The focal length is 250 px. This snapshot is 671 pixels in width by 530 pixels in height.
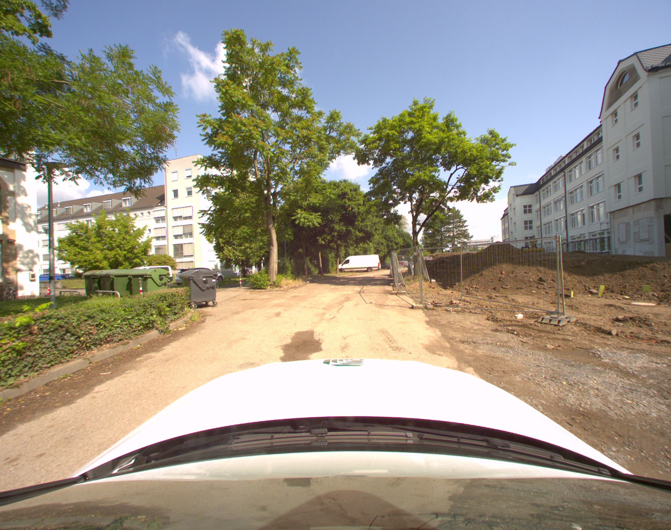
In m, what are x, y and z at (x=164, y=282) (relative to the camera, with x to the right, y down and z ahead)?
(-8.14, 0.88, 11.63)

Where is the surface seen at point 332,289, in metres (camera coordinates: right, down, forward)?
(-0.47, 1.47, 14.43)

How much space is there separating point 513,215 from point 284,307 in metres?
77.2

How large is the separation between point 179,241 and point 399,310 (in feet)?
153

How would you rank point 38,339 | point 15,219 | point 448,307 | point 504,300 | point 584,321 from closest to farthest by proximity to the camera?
point 38,339
point 584,321
point 448,307
point 504,300
point 15,219

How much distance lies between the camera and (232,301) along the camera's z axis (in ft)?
35.6

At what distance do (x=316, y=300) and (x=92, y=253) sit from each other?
31.6 m

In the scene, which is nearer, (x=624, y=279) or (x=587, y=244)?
(x=624, y=279)

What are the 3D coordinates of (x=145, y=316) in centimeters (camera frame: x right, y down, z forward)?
(-401, 107, 515)

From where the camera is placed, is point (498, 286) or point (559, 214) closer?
point (498, 286)

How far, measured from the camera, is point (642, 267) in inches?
360

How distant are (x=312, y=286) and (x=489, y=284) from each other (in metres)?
9.73

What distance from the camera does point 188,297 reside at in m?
7.00

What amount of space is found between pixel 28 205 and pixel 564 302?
2684 cm

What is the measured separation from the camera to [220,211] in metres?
16.4

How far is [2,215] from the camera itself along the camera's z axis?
14.2 metres

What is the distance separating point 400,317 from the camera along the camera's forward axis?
7.03 meters

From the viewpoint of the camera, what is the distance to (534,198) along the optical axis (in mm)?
62076

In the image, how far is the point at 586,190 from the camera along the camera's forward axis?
39.2 meters

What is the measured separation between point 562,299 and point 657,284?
3031 mm

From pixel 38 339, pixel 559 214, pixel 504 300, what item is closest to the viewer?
pixel 38 339

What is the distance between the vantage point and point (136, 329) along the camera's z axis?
4975 millimetres

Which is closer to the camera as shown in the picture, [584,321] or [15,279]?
[584,321]
